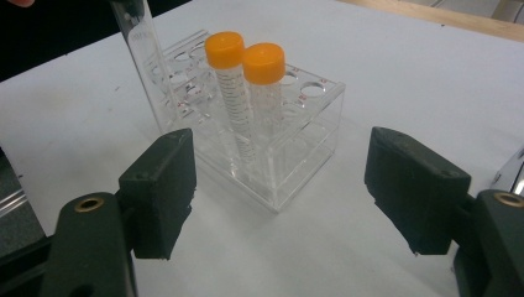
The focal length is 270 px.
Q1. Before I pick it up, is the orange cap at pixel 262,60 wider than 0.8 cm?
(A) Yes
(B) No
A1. A

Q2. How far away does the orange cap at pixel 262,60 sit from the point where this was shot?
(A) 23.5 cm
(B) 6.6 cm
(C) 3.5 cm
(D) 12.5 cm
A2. D

